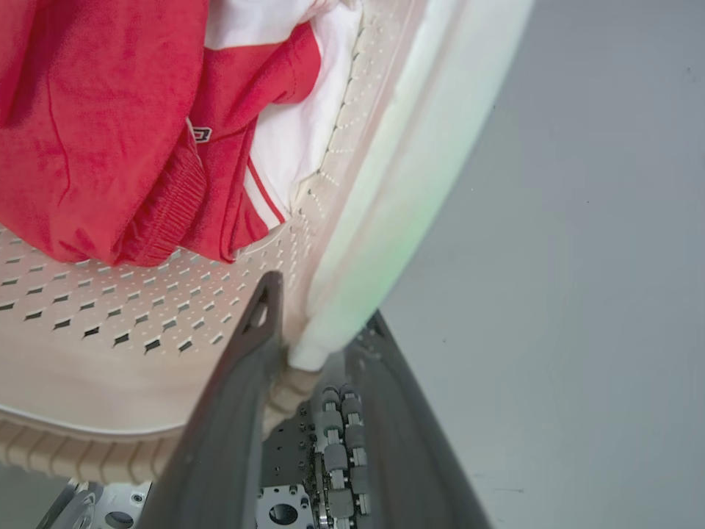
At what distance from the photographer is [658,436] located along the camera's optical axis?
49.6 centimetres

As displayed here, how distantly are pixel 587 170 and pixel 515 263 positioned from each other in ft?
0.397

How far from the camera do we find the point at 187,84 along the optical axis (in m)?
0.151

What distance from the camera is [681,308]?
1.511 feet

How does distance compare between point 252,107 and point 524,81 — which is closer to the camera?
point 252,107

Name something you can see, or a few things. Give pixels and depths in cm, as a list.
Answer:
- red cloth [58,109]: 14.3 cm

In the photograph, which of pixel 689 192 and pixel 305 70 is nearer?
pixel 305 70

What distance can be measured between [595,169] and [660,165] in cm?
7.3

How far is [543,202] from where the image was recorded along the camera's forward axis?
1.368 feet

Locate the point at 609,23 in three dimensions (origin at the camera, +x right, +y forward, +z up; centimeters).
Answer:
(25.4, 38.0, 23.9)

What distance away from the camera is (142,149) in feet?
0.489

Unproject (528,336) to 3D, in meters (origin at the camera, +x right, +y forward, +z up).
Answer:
(0.201, 0.450, -0.083)

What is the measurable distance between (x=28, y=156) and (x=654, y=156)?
0.547 meters

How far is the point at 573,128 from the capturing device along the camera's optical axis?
40.2 cm

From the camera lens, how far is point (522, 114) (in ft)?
1.289

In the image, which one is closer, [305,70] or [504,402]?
[305,70]

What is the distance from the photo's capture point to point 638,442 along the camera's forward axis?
495mm

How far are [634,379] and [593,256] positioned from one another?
6.64 inches
